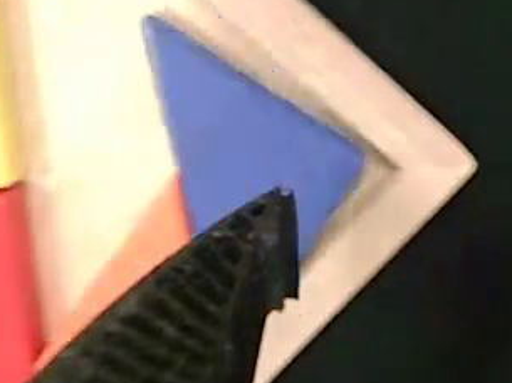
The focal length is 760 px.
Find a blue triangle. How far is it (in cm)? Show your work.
Location: (244, 135)
Opposite edges: (184, 207), (261, 85)
Apparent size = √((261 - 184)² + (207 - 85)²) = 144 px
Actual size ≈ 2.8 cm
Distance from the camera = focal length · actual size / apparent size = 760 · 2.8 / 144 = 14.8 cm
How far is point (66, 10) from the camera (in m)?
0.140
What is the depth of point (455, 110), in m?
0.150
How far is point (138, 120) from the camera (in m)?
0.146
